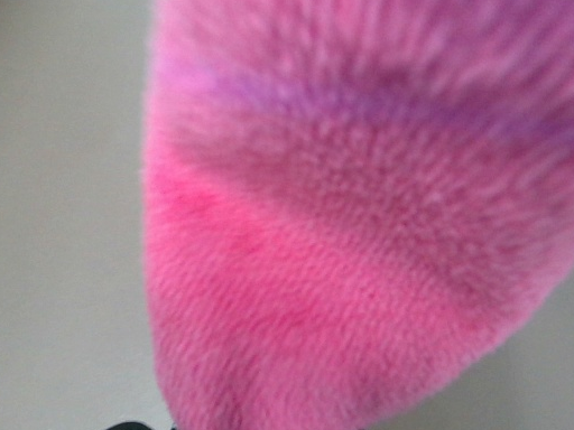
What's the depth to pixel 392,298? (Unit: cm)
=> 9.7
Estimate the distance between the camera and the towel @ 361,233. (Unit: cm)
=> 10.1
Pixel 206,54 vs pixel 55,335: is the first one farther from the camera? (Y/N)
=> N
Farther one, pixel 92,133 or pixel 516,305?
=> pixel 92,133
